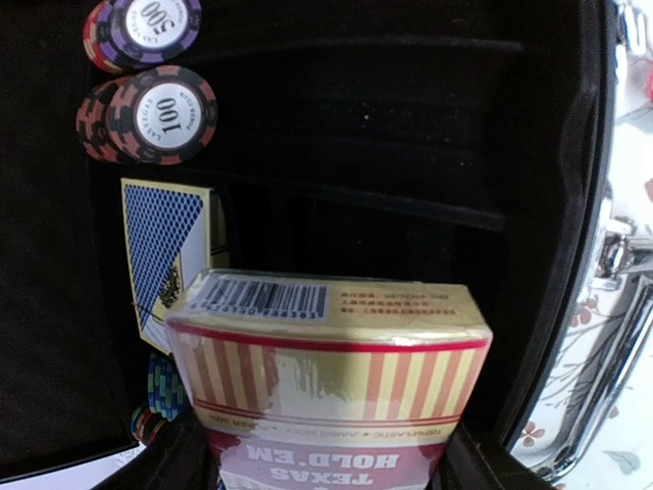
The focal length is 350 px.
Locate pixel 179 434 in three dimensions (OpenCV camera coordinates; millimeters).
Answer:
(-34, 46, 69)

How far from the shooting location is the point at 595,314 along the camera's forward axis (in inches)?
3.57

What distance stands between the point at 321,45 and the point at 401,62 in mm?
24

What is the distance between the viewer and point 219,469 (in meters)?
0.082

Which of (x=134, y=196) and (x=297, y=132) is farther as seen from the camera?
(x=134, y=196)

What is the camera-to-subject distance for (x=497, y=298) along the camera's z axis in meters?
0.085

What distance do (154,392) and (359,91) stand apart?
0.174 m

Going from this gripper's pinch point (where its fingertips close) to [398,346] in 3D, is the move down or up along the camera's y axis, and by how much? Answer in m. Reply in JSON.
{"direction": "up", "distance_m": 0.032}

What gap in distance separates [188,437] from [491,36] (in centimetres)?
13.2

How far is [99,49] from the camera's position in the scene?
0.114 m

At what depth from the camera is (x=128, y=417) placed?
0.188 m

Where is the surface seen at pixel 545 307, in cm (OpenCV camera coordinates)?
(4.9, 1.5, 6.6)

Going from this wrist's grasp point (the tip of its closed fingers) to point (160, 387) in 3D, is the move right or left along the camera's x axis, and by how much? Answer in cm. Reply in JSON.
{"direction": "left", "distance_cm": 8.7}

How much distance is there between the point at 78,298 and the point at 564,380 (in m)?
0.242

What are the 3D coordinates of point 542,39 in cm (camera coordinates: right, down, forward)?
(5.2, -4.8, 6.2)

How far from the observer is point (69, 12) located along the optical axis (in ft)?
0.397

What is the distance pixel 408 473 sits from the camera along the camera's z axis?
0.255ft

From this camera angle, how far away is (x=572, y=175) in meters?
0.059

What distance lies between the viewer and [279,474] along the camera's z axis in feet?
0.262

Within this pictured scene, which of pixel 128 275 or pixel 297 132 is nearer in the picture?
pixel 297 132

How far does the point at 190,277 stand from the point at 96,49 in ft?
0.363

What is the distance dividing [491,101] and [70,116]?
0.187m

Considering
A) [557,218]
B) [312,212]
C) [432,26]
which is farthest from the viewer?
[312,212]

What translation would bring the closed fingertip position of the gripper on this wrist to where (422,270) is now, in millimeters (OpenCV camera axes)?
(31, -42, 12)

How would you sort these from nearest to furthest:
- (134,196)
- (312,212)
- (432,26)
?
1. (432,26)
2. (312,212)
3. (134,196)

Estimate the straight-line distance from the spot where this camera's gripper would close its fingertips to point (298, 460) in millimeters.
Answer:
19

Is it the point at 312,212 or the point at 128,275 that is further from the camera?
the point at 128,275
